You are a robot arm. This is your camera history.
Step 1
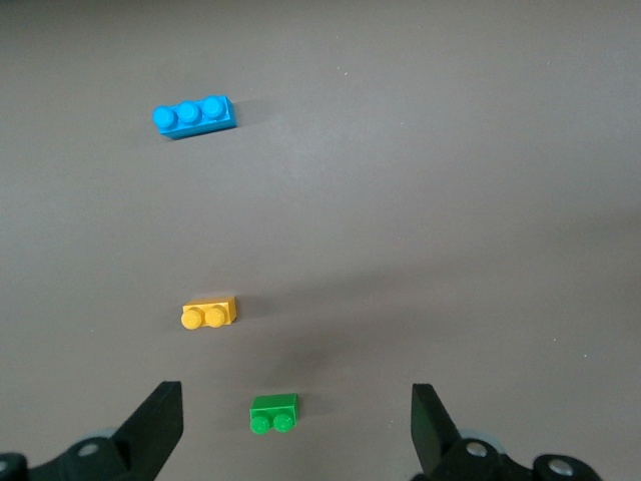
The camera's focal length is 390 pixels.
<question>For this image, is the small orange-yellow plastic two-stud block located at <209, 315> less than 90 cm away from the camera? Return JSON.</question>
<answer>{"answer": true}</answer>
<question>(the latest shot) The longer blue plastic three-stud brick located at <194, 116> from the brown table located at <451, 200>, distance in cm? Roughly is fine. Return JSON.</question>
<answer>{"answer_cm": 36}</answer>
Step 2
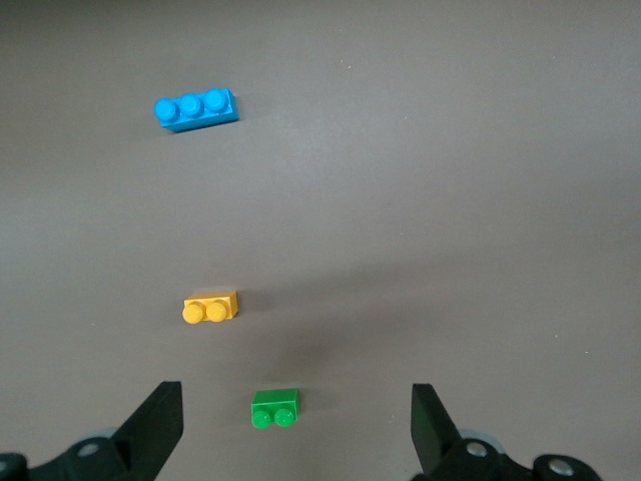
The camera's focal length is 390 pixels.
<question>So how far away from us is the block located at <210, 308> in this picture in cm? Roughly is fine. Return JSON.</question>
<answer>{"answer_cm": 51}</answer>
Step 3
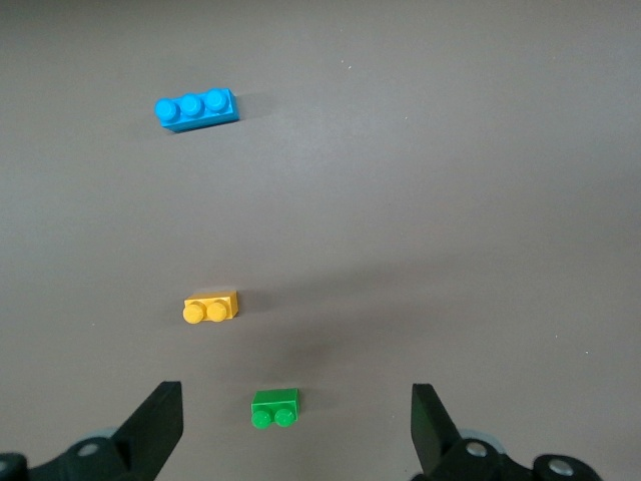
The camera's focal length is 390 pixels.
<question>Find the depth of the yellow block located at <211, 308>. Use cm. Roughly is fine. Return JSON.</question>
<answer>{"answer_cm": 51}</answer>
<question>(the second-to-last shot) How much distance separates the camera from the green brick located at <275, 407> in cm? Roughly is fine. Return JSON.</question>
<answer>{"answer_cm": 53}</answer>
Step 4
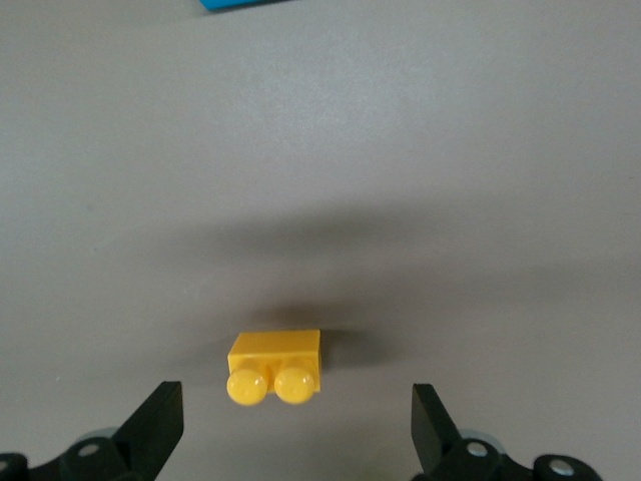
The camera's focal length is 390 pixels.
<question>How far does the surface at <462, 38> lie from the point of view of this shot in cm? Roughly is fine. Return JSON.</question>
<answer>{"answer_cm": 25}</answer>
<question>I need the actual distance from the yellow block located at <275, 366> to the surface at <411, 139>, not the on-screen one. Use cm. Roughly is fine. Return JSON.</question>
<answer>{"answer_cm": 18}</answer>
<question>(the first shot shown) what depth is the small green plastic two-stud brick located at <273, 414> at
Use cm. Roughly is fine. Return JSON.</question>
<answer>{"answer_cm": 53}</answer>
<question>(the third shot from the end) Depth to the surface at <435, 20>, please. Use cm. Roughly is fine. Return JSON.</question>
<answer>{"answer_cm": 51}</answer>
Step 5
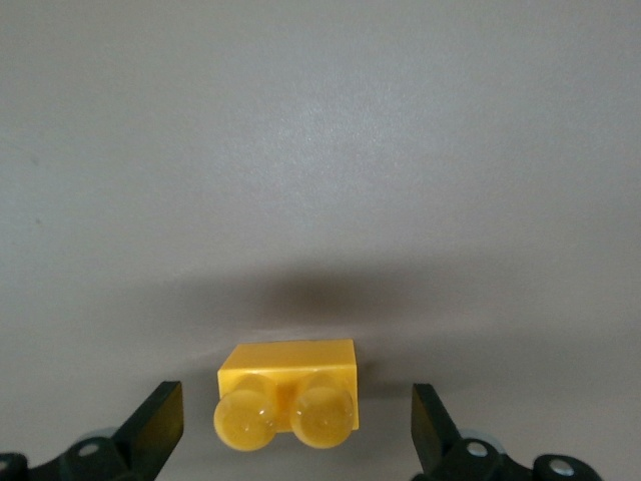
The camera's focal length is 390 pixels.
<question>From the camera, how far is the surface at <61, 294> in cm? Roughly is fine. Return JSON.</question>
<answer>{"answer_cm": 21}</answer>
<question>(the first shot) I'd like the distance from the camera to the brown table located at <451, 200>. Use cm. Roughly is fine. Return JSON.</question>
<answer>{"answer_cm": 54}</answer>
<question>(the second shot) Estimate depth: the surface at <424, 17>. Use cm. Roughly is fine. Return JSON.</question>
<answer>{"answer_cm": 51}</answer>
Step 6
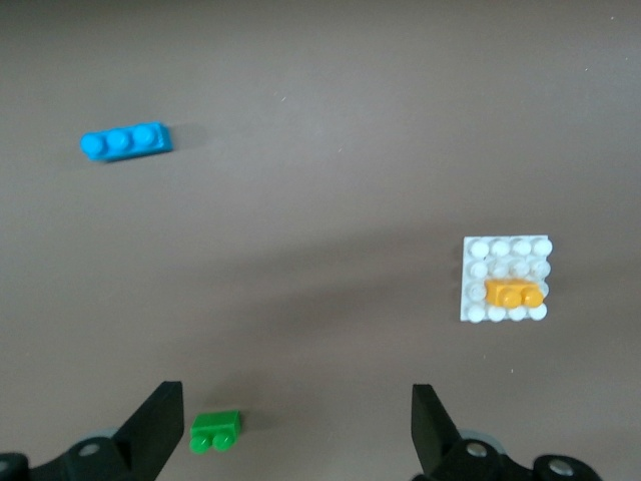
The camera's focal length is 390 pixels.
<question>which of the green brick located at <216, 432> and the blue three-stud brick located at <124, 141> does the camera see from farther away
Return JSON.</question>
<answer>{"answer": "green brick"}</answer>
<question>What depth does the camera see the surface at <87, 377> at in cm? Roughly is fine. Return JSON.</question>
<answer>{"answer_cm": 57}</answer>
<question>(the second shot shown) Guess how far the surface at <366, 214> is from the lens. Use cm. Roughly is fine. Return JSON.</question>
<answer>{"answer_cm": 54}</answer>
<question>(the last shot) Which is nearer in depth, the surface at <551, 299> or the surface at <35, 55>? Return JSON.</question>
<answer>{"answer": "surface at <35, 55>"}</answer>
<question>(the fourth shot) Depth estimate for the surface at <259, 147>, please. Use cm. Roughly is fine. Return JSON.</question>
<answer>{"answer_cm": 27}</answer>
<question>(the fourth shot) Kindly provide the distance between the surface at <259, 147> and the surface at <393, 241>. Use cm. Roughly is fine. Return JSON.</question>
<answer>{"answer_cm": 12}</answer>
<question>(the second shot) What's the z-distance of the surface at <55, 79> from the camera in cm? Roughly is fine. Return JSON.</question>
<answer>{"answer_cm": 52}</answer>
